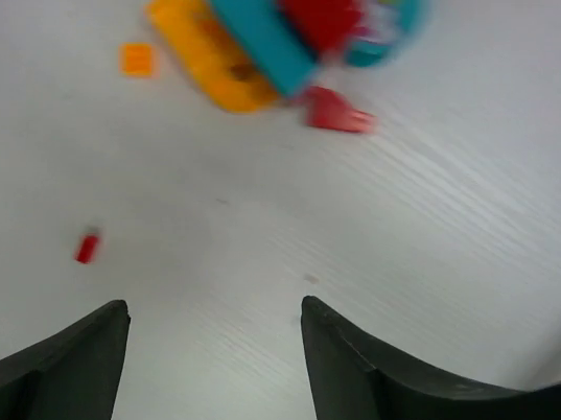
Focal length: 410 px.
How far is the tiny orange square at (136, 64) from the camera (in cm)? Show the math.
True span ≈ 1.7 cm
Opposite edges: (136, 43), (136, 76)
Span in pixels = 76 - 43 = 33 px
Distance from the camera = focal length × true span / span in pixels = 410 × 1.7 / 33 = 21.1 cm
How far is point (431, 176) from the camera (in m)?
0.224
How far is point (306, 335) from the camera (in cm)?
13.8
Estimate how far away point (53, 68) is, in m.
0.235
